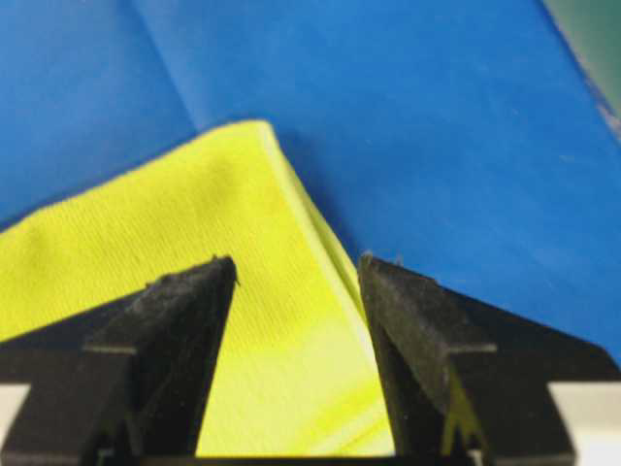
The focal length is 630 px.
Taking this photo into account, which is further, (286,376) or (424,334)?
(286,376)

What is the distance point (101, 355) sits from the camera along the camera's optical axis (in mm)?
83

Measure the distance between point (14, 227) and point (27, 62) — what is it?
0.07 metres

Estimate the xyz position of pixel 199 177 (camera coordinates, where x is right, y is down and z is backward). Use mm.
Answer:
(-42, -25, -246)

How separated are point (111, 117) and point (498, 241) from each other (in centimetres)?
16.7

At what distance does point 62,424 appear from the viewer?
0.08 m

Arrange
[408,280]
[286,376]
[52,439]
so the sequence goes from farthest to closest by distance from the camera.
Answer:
1. [286,376]
2. [408,280]
3. [52,439]

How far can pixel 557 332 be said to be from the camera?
0.313 ft

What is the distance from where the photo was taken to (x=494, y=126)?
0.878 feet

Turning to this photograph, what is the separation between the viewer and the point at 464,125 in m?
0.27

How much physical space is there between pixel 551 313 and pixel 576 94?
97mm

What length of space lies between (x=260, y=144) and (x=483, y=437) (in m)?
0.18

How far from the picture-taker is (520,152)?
26.5cm

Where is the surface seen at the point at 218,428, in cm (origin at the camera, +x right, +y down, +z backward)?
(-3.2, 6.8, -22.9)

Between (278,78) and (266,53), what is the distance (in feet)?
0.04

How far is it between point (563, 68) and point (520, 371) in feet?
0.76

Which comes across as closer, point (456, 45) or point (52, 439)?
point (52, 439)

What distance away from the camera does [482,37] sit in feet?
0.91

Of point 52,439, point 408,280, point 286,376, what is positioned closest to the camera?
point 52,439

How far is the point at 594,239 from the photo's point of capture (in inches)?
10.12

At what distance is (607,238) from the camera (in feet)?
0.84

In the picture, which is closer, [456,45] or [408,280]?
[408,280]

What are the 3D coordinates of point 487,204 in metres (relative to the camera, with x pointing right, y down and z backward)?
(0.074, -0.016, -0.259)
